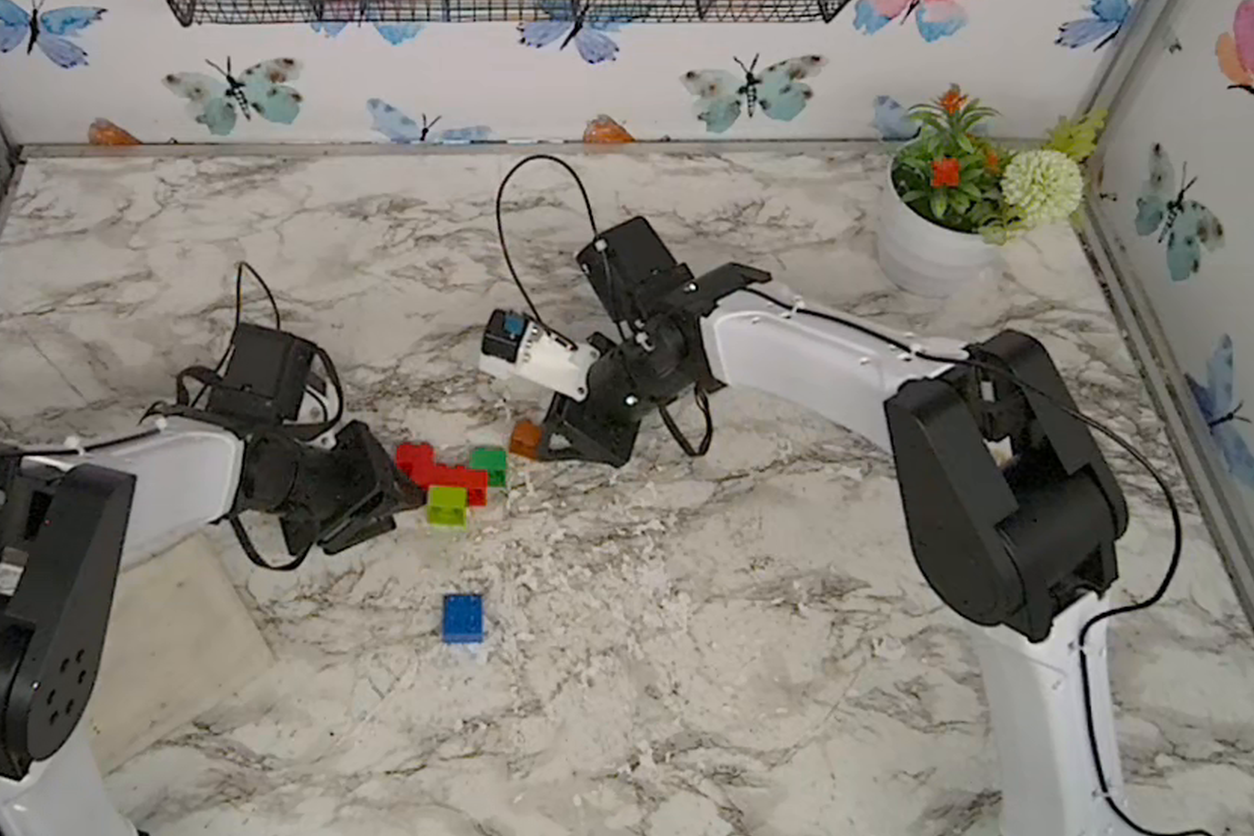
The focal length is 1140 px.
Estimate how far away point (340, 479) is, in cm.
86.2
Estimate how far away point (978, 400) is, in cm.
61.0
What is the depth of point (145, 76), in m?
1.209
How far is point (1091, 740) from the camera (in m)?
0.613
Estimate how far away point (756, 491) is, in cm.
98.0
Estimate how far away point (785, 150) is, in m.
1.251
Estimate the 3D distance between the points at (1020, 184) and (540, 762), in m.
0.626
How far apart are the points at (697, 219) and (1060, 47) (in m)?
0.413
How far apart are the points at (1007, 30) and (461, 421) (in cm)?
68.1
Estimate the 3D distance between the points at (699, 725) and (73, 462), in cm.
53.6
